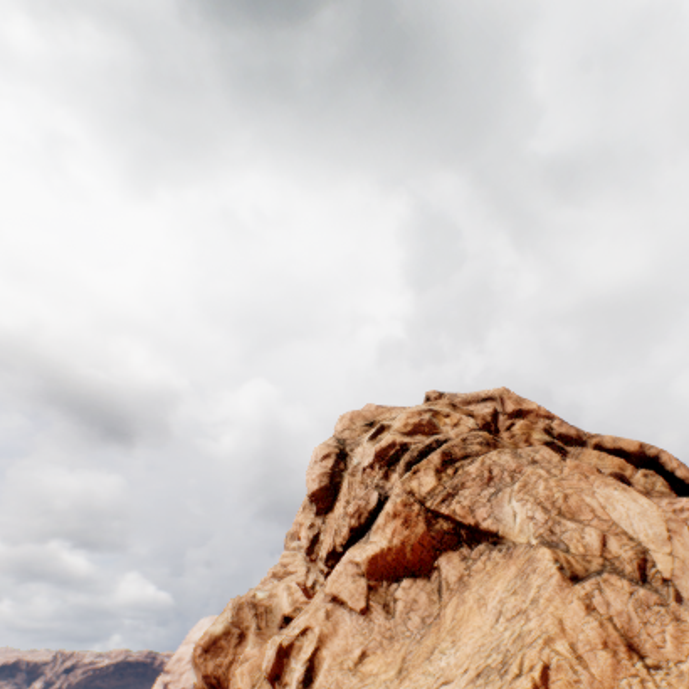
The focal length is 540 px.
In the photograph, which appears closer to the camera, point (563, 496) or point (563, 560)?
point (563, 560)

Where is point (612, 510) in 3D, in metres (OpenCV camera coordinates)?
(12.80, 8.16, 23.47)

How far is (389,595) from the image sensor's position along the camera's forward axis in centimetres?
2237

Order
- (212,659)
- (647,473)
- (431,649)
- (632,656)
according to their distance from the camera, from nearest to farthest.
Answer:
(632,656), (431,649), (647,473), (212,659)

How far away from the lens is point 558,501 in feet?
77.7

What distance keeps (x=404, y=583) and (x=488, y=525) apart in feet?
15.3

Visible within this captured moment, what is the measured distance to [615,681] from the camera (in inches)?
618

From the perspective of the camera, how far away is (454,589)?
852 inches

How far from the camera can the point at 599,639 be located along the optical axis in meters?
17.0

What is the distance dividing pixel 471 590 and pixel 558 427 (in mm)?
15700

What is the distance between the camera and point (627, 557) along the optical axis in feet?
69.0

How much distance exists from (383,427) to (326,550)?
724 cm

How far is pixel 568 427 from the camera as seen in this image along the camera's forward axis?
109 feet

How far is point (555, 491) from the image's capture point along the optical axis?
24274mm

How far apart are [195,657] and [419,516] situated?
24.9m

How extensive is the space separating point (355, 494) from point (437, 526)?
17.0 feet

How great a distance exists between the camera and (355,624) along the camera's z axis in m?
21.4

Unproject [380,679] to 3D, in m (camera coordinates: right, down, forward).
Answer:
(1.36, 13.07, 18.84)

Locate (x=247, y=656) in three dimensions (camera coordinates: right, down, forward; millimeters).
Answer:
(-4892, 16172, 25862)

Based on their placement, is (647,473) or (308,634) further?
(647,473)

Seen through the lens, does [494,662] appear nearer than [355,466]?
Yes

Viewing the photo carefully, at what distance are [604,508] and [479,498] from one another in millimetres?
5951

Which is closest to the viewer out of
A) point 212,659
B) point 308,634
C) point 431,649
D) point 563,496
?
point 431,649
